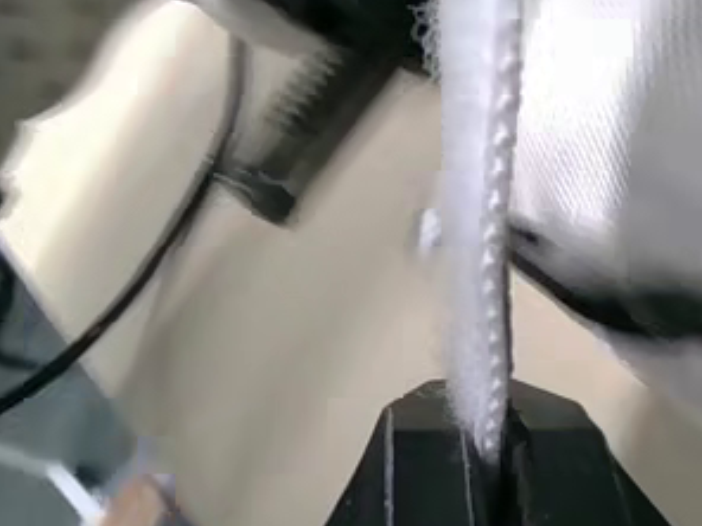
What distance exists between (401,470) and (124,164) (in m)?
0.321

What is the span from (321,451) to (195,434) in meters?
0.056

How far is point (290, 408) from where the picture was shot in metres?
0.220

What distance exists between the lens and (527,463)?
0.071m

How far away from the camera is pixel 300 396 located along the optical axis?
220mm

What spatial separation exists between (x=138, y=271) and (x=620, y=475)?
25.7cm

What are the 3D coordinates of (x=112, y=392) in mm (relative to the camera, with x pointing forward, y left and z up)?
(297, 76, -42)

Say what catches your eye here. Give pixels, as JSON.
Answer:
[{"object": "white strap", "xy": [475, 148]}]

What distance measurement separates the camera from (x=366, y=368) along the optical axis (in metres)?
0.205

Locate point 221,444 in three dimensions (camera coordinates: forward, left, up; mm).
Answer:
(236, 33, -47)

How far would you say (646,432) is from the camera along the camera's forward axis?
0.139 metres

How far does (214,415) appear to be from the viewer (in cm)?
24.5

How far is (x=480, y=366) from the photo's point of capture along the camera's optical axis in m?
0.075

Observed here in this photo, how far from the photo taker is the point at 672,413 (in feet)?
0.448
